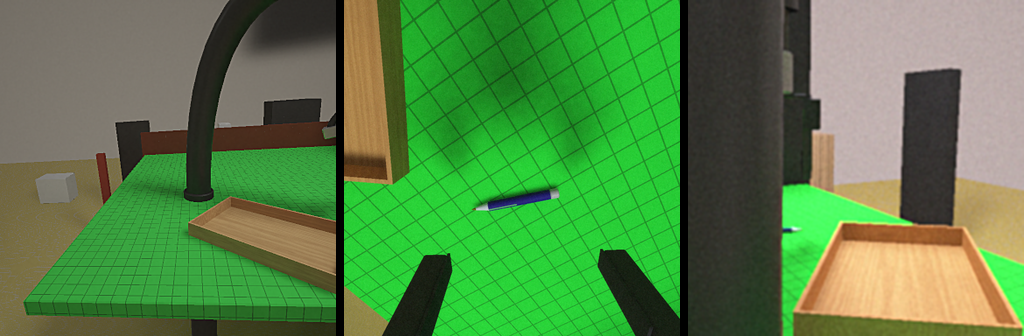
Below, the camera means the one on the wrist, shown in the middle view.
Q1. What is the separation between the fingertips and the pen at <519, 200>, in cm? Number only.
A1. 7.8

